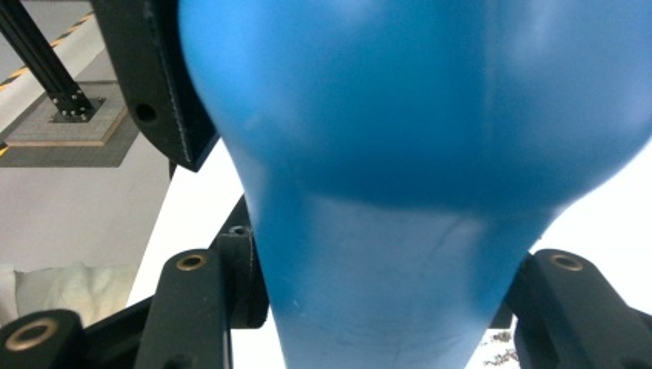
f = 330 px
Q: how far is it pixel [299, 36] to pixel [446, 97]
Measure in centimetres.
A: 1.7
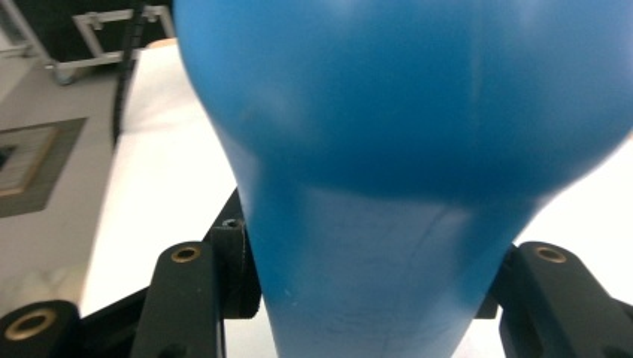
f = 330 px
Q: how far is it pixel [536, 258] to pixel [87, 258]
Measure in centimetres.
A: 121.9
